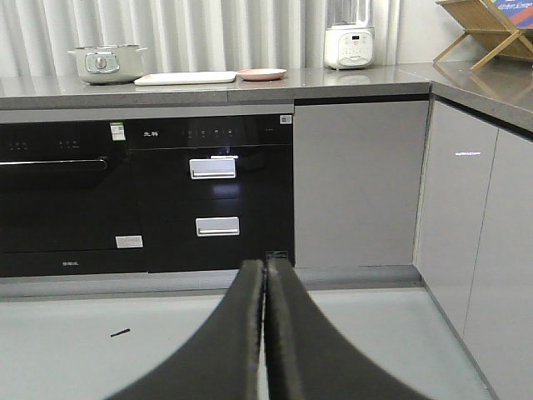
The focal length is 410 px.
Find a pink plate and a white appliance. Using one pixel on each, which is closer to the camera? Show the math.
Pink plate: pixel (260, 74), depth ≈ 153.3 cm
White appliance: pixel (348, 50), depth ≈ 171.1 cm
Compare the depths: 153.3 < 171.1
Answer: pink plate
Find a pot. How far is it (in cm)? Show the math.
Pixel: (113, 62)
Opposite edges: (107, 45), (109, 82)
Span in the image = √((109 − 107)² + (82 − 45)²) = 37 px
Real span ≈ 14.5 cm
Depth = focal length × real span / span in the image = 410 × 14.5 / 37 = 160.7 cm
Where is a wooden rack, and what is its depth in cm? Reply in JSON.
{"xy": [484, 22], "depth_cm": 157.9}
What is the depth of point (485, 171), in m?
1.061
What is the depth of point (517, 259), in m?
0.940
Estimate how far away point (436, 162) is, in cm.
136.2
